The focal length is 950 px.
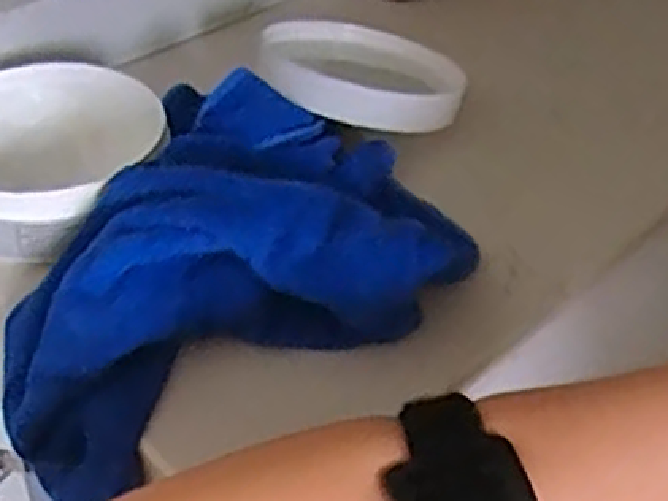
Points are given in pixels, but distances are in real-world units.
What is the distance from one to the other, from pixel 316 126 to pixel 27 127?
0.137 m

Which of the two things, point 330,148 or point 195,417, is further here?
point 330,148

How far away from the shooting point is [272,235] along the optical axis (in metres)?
0.346

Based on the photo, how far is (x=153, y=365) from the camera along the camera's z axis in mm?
346

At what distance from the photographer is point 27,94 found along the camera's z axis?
1.450ft

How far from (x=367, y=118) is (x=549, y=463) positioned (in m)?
0.218

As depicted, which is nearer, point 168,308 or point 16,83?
point 168,308

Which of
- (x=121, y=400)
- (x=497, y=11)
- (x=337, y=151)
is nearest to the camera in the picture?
(x=121, y=400)

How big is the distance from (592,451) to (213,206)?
0.162m

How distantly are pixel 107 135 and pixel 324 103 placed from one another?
0.103m

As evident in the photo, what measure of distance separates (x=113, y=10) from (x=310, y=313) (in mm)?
225

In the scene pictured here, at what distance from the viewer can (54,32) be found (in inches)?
18.70

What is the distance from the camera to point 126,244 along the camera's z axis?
351 millimetres

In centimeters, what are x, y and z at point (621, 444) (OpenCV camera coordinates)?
(7.8, 5.3, 26.3)

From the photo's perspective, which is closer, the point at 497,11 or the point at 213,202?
the point at 213,202

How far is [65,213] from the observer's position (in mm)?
378

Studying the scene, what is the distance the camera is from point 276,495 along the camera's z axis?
0.254 meters

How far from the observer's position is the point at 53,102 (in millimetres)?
445

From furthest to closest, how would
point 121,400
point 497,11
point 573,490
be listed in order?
point 497,11
point 121,400
point 573,490

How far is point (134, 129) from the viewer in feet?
1.467

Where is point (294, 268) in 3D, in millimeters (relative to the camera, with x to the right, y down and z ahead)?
(-14, 7, 344)

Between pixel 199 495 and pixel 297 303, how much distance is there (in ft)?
0.358

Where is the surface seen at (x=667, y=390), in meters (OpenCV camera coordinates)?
(0.094, 0.040, 0.272)
